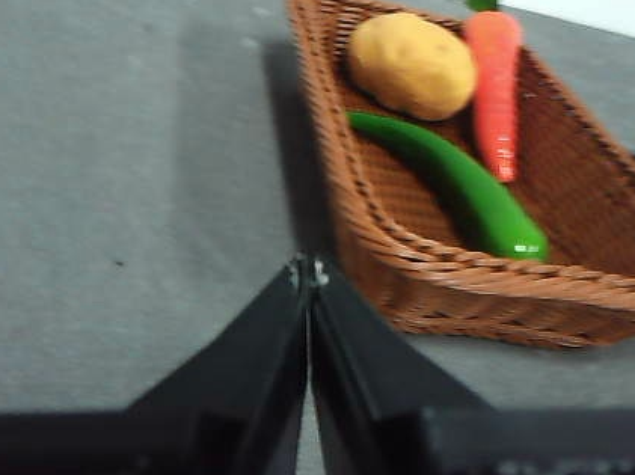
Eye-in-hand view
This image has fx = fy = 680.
Q: With y pointing up, when moving the mouse from the green pepper located at (x=486, y=211) to the carrot located at (x=493, y=33), is the vertical offset positive or negative?
A: positive
B: negative
A: A: positive
Q: A scanner reads this picture one horizontal line at a time, beginning with the top line. Which of the carrot located at (x=493, y=33) or the green pepper located at (x=486, y=211) does it reach first?
A: the carrot
B: the green pepper
A: A: the carrot
Q: To come at the green pepper located at (x=486, y=211) from its side facing the gripper, should you approach it from its right or left, in the camera's view?
A: left
B: right
A: A: left
Q: If one sentence says the green pepper located at (x=486, y=211) is not left of centre and another says the green pepper located at (x=486, y=211) is not right of centre, which sentence is correct, the second or the first?
A: the first
B: the second
A: A: the first
